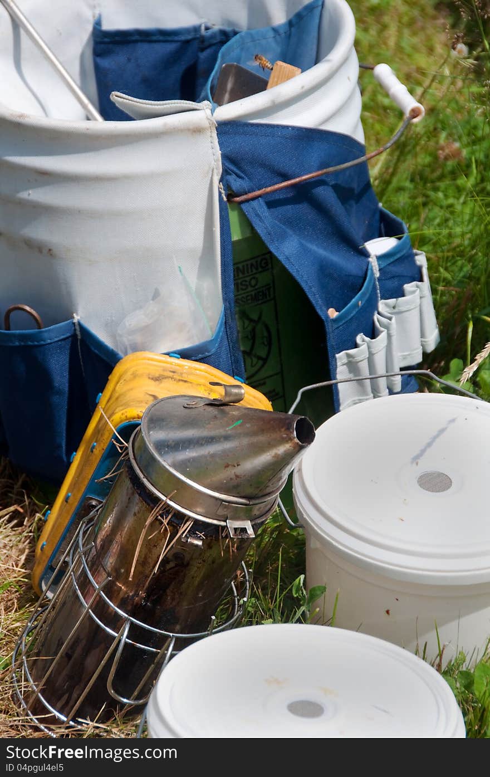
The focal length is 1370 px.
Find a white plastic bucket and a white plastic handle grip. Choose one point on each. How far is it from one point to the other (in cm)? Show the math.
White plastic bucket: pixel (300, 687), depth ≈ 86.3 cm
White plastic handle grip: pixel (398, 92), depth ≈ 120.1 cm
Gap in the image plane ≈ 46.0 cm
Depth gap = 120.1 − 86.3 = 33.8 cm
Distance = √(gap in the image plane² + depth gap²) = √(46.0² + 33.8²) = 57.1 cm
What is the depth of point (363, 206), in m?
1.23
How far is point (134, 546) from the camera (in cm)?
95.4
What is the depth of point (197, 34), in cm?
135.7
